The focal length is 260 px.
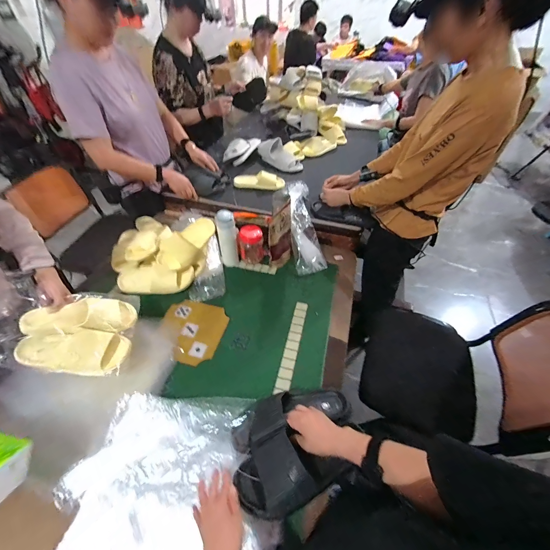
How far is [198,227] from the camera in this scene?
98.2 centimetres

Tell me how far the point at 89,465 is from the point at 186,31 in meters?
1.823

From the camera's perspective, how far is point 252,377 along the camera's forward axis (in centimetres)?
73.2

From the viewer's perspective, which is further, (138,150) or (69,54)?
(138,150)

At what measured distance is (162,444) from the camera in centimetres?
58.2

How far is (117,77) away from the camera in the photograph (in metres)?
0.987

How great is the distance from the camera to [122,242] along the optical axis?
1063 mm

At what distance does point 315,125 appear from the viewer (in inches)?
67.73

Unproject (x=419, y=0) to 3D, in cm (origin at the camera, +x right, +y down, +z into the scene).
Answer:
(36.1, -68.7, 64.0)

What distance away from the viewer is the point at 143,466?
1.732ft

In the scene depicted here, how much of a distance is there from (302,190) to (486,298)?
168.1 cm

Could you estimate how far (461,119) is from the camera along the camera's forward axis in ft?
2.125

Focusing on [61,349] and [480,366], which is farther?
[480,366]

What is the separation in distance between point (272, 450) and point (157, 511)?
272 mm

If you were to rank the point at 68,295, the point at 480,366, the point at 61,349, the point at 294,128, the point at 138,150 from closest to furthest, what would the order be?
1. the point at 61,349
2. the point at 68,295
3. the point at 138,150
4. the point at 480,366
5. the point at 294,128

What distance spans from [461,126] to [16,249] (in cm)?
119.2

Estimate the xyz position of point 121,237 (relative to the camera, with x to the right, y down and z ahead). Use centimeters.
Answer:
(-65.8, -15.9, 109.5)

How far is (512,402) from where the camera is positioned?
970mm

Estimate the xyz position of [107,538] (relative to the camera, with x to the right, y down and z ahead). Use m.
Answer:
(-0.328, 0.514, 0.499)

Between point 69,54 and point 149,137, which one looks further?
point 149,137

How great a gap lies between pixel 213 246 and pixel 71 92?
696 mm

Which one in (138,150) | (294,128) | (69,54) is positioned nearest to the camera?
(69,54)

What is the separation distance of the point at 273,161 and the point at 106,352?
124.6 centimetres
